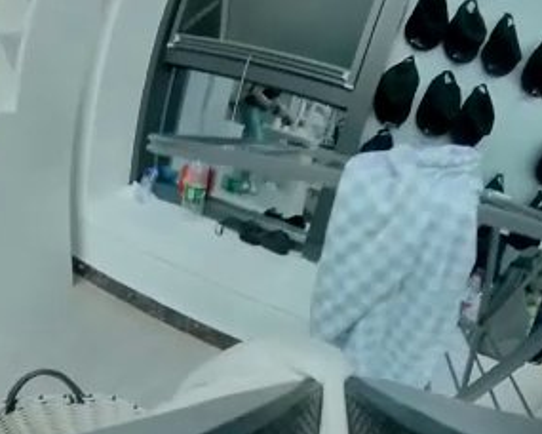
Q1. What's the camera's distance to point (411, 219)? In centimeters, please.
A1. 26.1 cm

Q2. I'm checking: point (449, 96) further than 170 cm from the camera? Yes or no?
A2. no

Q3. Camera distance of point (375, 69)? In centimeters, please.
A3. 91.5 cm

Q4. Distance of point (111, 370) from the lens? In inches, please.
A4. 36.8 in

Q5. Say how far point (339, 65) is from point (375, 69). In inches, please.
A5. 13.6 in

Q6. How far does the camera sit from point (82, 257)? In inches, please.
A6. 49.5 in

